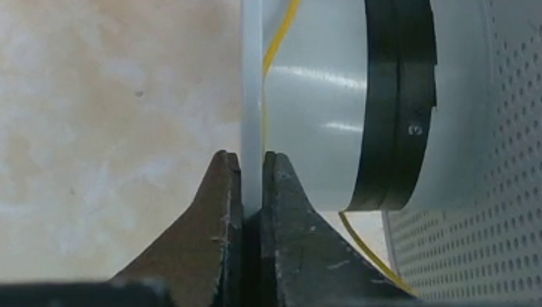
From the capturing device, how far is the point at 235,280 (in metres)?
0.08

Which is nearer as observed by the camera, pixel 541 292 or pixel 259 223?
pixel 259 223

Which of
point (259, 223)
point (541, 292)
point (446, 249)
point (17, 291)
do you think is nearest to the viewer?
point (17, 291)

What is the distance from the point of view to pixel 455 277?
181mm

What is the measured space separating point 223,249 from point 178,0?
298 mm

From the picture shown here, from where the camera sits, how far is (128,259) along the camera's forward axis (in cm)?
34.0

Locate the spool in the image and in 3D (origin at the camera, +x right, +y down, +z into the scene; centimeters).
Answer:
(509, 12), at (5.5, -3.3, 14.8)

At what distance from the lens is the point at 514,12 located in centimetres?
14.6

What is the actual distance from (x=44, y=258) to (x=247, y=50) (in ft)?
0.86

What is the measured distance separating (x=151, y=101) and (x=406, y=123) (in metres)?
0.21

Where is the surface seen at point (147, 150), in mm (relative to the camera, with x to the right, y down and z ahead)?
(-67, -2, 352)

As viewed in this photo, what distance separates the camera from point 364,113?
6.57 inches

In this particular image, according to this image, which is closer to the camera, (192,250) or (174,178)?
(192,250)

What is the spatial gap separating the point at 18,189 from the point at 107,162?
4.7 centimetres

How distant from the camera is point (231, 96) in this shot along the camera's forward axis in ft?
1.19

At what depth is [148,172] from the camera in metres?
0.35

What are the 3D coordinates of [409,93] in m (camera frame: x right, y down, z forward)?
(0.035, -0.016, 0.166)

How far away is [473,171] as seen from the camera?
0.563ft
